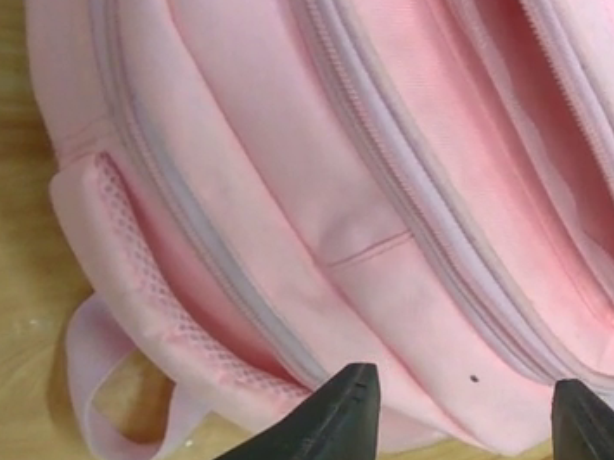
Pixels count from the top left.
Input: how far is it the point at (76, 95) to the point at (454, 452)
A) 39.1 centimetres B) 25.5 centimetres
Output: B
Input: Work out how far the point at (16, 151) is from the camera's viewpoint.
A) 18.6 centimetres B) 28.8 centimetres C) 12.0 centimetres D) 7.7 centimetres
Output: B
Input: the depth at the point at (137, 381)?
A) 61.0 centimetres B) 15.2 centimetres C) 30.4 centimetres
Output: C
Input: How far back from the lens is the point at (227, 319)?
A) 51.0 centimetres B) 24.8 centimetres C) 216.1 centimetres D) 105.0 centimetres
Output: B
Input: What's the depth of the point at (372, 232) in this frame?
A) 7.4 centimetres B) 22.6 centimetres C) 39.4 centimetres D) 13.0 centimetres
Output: B
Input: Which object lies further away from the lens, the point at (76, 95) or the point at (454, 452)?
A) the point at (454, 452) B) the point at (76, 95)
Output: A
